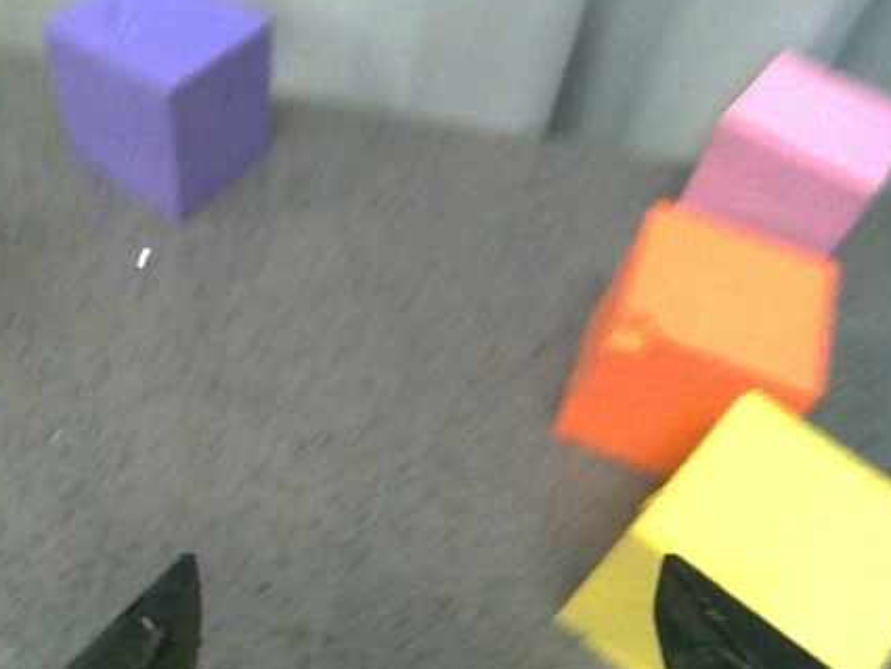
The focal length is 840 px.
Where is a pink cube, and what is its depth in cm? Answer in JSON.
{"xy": [812, 139], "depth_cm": 31.6}
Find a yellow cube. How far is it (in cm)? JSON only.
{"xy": [808, 531], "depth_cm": 20.6}
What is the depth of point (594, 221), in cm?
37.1
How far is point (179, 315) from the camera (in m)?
0.32
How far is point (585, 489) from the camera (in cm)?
28.3
